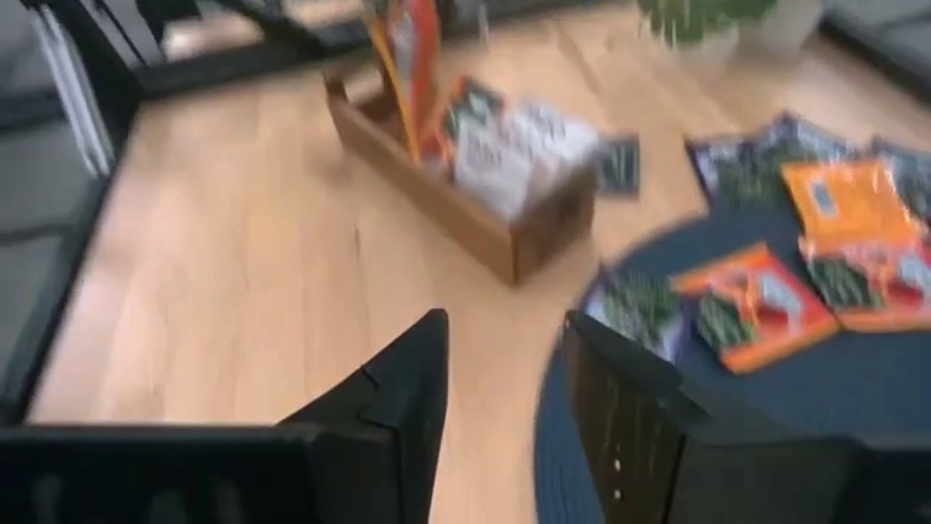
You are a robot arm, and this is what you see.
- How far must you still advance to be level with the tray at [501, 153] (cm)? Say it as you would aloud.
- twenty-one centimetres
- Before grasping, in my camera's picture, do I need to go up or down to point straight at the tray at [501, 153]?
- up
